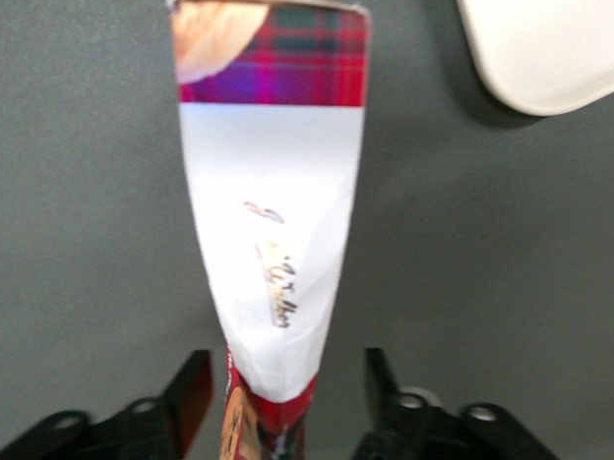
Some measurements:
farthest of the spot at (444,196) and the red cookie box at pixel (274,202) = the spot at (444,196)
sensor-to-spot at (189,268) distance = 18.6 cm
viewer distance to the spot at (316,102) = 7.9 cm
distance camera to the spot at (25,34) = 14.7 cm
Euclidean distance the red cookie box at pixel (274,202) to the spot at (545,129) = 15.0 cm
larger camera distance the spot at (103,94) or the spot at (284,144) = the spot at (103,94)
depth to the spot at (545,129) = 17.1 cm
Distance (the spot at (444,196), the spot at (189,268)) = 12.7 cm
